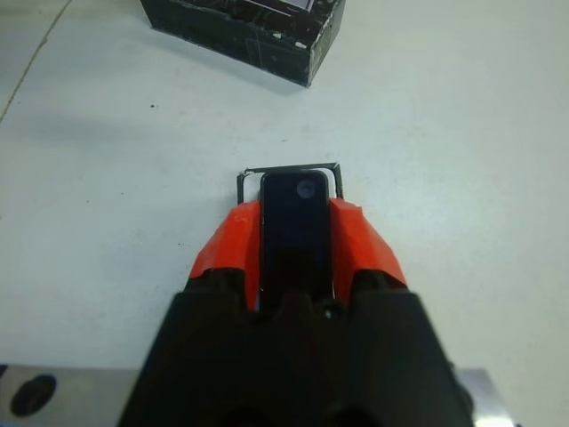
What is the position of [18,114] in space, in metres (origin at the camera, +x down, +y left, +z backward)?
(-0.067, 0.160, -0.148)

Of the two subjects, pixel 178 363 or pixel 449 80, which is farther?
pixel 449 80

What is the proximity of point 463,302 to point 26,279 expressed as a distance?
0.704ft

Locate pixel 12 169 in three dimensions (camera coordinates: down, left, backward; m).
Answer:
(-0.033, 0.152, -0.139)

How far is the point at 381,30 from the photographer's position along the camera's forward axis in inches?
6.91

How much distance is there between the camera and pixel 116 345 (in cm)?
12.0

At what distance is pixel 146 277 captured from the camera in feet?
0.420

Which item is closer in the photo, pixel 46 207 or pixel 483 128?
pixel 46 207

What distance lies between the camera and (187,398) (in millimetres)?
43

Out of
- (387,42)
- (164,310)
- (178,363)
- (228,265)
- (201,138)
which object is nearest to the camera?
(178,363)

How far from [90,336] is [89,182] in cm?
7.8

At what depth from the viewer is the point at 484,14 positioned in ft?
0.607

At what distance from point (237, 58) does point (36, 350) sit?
186mm

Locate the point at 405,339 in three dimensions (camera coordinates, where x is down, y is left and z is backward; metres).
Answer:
(0.022, -0.023, -0.053)

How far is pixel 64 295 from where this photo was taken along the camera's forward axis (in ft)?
0.407

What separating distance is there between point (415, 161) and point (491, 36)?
0.120 meters

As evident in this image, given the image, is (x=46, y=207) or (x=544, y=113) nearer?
(x=46, y=207)

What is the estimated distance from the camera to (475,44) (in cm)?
17.6

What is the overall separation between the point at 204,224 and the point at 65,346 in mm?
83

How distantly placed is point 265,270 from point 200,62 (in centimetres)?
13.9

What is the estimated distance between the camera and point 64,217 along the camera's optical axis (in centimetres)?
13.4

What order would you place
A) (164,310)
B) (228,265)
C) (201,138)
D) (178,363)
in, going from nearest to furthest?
(178,363), (228,265), (164,310), (201,138)

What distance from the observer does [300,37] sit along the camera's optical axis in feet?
0.450
